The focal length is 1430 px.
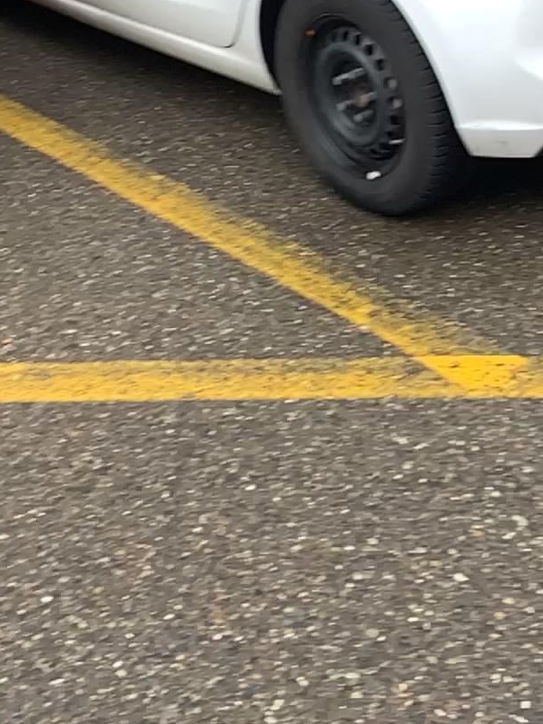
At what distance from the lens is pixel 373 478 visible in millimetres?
2587

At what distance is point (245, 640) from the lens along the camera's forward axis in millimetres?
2270

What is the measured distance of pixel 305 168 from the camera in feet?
12.1

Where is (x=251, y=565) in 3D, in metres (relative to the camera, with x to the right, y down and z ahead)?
(-0.03, 0.33, 2.42)

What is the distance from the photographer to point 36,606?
2.39 meters

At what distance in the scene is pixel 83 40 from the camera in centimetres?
482

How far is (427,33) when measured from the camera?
3031mm

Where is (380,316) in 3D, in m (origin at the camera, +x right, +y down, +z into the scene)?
(0.23, -0.10, 3.05)

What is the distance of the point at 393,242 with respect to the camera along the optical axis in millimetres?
3339

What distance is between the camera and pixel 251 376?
114 inches

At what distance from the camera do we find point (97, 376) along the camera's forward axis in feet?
9.71
